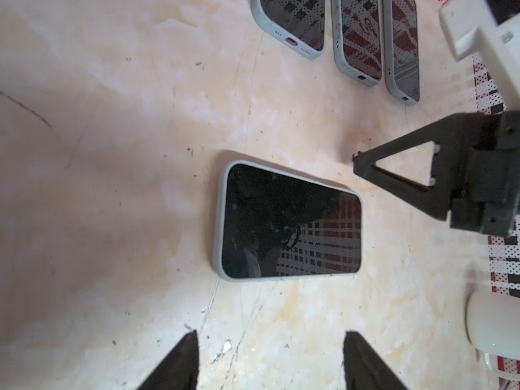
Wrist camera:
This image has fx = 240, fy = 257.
What tool-frame translation puts the tip on the grey phone case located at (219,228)?

left 1.2 inches, then up 0.4 inches, then forward 2.7 inches

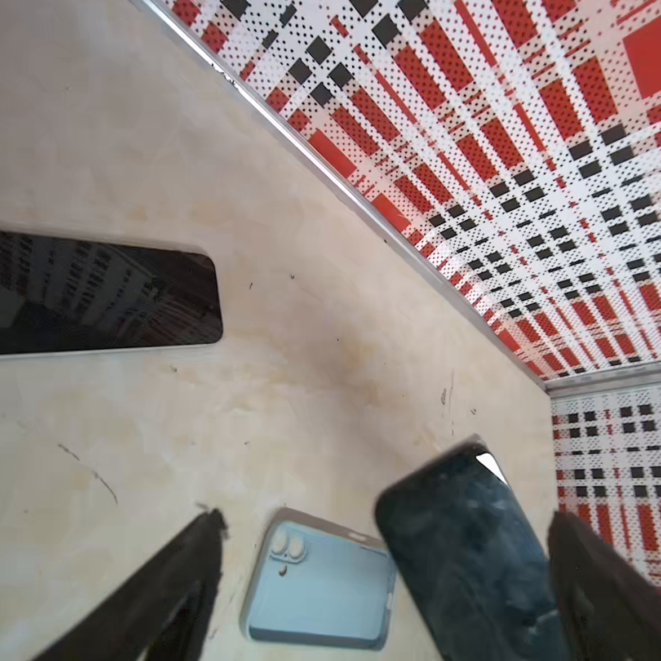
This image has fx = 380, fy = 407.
What tool-frame translation puts the tip on the light blue case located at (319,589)?

left 2.1 inches, then down 9.6 inches, then forward 5.1 inches

